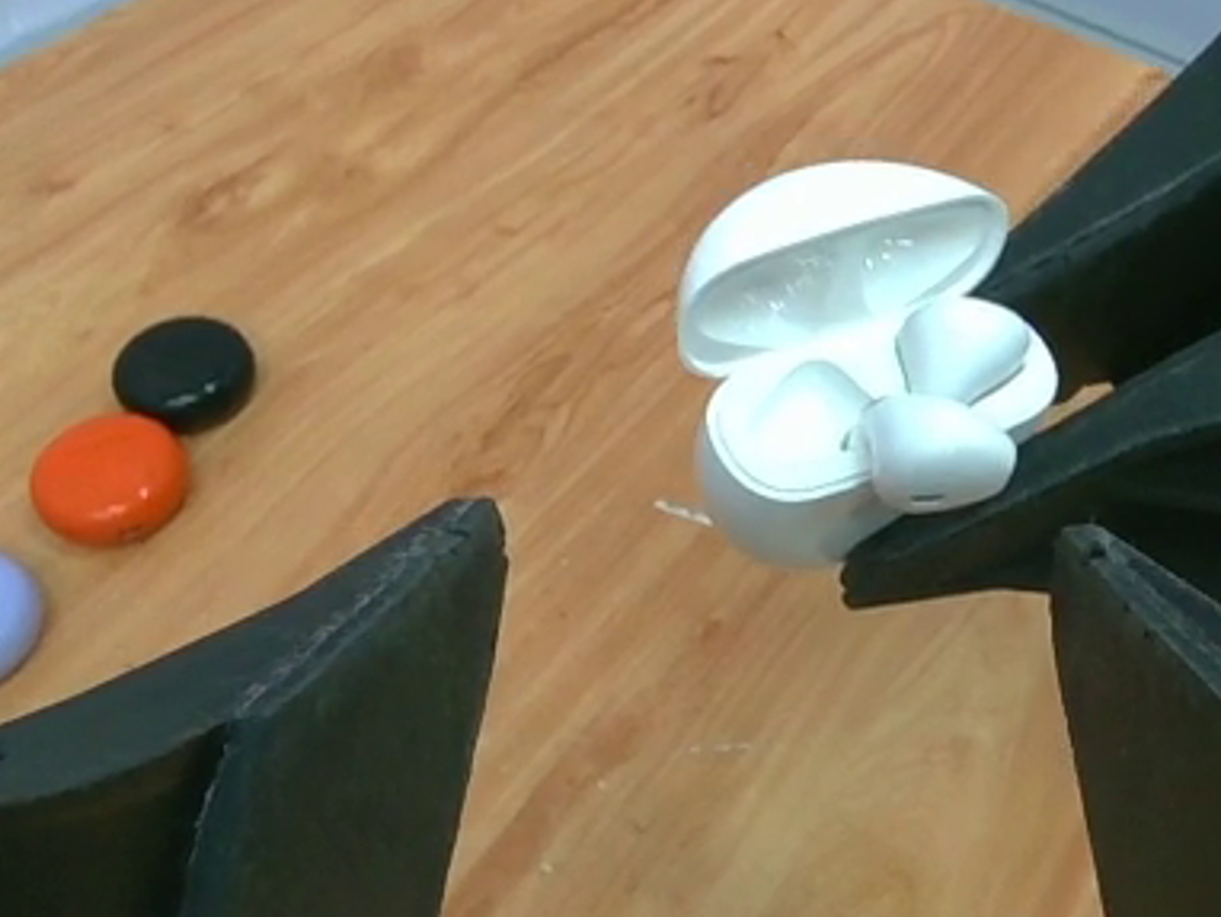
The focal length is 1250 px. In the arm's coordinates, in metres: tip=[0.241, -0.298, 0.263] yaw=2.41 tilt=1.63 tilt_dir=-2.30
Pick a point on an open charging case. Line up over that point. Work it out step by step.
Open charging case: at (791, 471)
Going straight down, the gripper lands at: (767, 543)
Gap right in the picture ≈ 0.002 m
Gap up in the picture ≈ 0.006 m
Picture right, in the arm's axes = (cos(yaw), sin(yaw)) = (cos(2.41), sin(2.41)) = (-0.744, 0.668)
Picture up, in the arm's axes = (-sin(yaw), cos(yaw)) = (-0.668, -0.744)
Move = gap right × picture right + gap up × picture up = 0.002 × (-0.744, 0.668) + 0.006 × (-0.668, -0.744) = (-0.005, -0.003) m
Goal = tip + move = (0.241, -0.298) + (-0.005, -0.003) = (0.236, -0.301) m
Length of the move = √((-0.005)² + (-0.003)²) = 0.006 m
Lined up before moving (within 0.02 m)? 0.006 < 0.02, so yes
